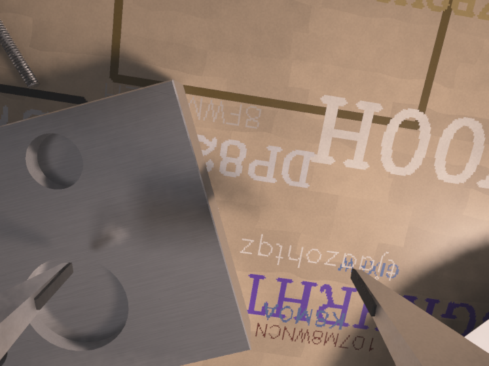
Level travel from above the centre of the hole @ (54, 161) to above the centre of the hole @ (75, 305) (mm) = 61mm
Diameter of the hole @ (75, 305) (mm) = 44mm
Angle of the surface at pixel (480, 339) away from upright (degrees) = 71°
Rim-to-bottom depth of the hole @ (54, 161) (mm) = 7mm
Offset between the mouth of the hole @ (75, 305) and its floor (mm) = 5mm
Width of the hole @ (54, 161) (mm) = 22mm
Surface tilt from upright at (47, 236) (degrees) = 90°
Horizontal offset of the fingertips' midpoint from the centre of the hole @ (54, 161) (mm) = 72mm
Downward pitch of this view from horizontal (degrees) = 78°
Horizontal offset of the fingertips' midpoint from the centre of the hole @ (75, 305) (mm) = 62mm
